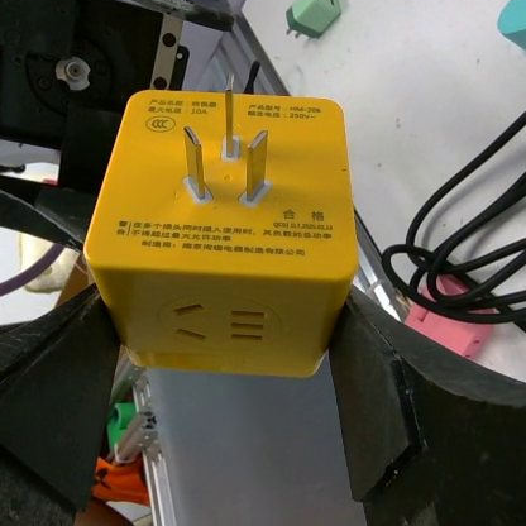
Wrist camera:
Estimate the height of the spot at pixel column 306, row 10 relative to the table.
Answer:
It's 38 mm up.
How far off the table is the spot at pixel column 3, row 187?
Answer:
It's 315 mm up.
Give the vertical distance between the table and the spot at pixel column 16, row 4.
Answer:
Its height is 322 mm.
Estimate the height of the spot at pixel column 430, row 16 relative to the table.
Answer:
Its height is 0 mm.
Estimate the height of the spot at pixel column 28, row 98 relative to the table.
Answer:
It's 309 mm up.
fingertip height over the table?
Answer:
The drop is 260 mm.
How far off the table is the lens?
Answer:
It's 333 mm up.
